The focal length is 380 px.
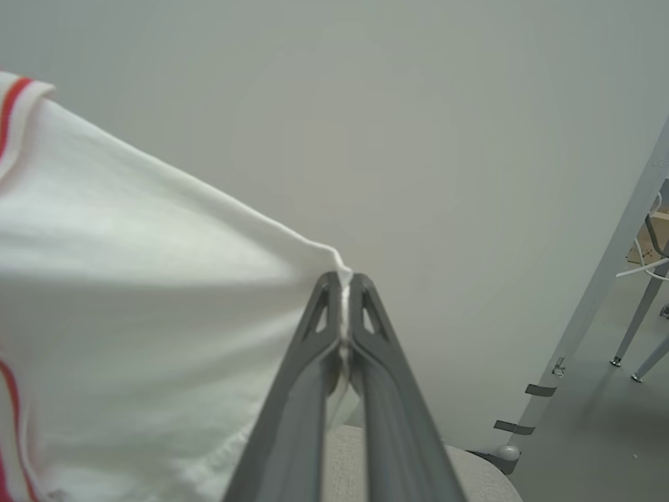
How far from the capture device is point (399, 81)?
493 millimetres

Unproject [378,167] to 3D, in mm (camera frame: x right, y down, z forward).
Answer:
(63, -118, 537)

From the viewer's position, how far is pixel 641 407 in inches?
48.83

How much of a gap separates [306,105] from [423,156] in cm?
17.7

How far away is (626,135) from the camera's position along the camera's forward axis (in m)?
0.48

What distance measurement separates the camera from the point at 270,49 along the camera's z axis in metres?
0.50

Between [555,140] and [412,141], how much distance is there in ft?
0.61

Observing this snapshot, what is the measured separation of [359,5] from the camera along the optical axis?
46.4 cm

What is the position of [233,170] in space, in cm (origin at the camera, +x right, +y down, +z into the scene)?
(-15.3, -12.3, 57.1)

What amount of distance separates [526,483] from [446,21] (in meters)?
1.03

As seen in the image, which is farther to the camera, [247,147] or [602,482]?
[602,482]

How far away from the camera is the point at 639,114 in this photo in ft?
1.53

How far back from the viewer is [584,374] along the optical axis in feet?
4.49

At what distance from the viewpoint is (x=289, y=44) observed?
1.616 ft

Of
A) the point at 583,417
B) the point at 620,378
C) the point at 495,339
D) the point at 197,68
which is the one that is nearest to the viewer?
the point at 197,68

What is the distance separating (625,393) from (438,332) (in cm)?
114.2

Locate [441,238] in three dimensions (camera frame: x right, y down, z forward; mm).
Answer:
(160, -18, 563)

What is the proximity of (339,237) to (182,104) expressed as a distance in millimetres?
303

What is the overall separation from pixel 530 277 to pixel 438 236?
0.495 feet

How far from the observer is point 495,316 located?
23.64 inches

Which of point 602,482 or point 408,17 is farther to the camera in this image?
point 602,482

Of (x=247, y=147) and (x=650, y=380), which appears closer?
(x=247, y=147)

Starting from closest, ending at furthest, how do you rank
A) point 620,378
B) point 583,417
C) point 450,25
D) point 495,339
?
point 450,25, point 495,339, point 583,417, point 620,378
